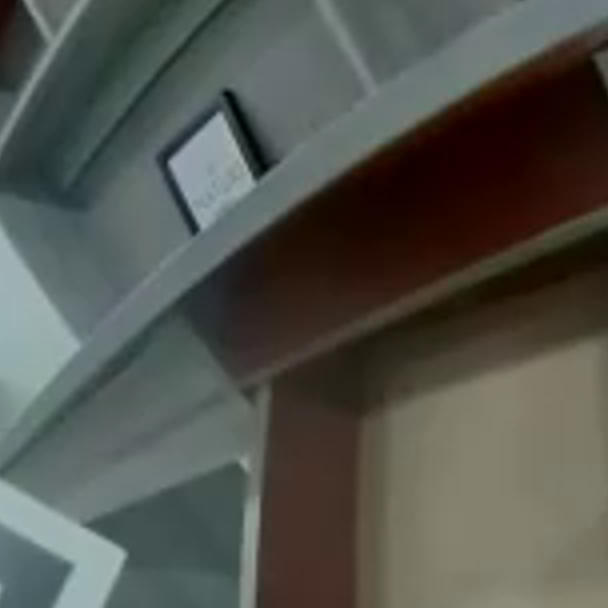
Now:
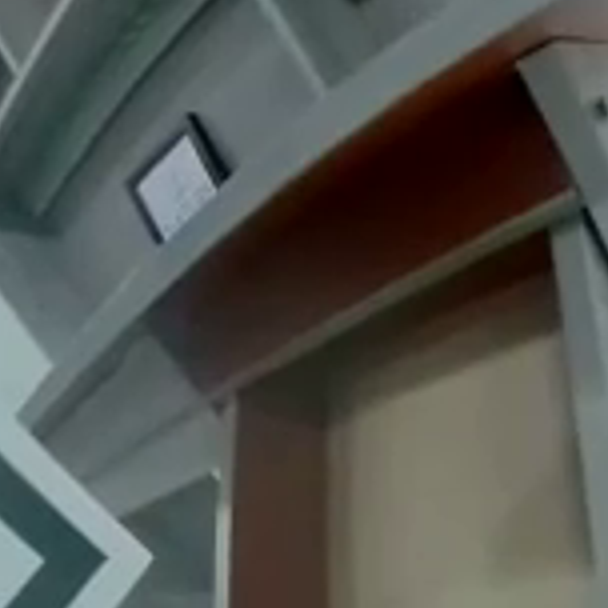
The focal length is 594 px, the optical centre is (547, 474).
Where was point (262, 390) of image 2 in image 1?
[297, 378]
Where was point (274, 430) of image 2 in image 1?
[307, 417]
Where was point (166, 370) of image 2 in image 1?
[196, 354]
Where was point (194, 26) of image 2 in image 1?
[233, 0]
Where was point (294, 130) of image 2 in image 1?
[347, 119]
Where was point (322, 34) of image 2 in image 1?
[365, 14]
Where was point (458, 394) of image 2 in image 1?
[501, 390]
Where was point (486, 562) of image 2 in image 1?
[524, 563]
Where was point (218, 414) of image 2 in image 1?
[249, 401]
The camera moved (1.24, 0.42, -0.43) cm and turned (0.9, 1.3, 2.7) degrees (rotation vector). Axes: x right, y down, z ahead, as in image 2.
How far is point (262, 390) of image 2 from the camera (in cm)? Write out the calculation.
Match in image 1: (297, 378)
Lens distortion: too large to triangulate
Estimated depth ≈ 27.5 cm
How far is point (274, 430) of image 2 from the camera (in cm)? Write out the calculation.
Match in image 1: (307, 417)
Lens distortion: too large to triangulate
Estimated depth ≈ 27.7 cm
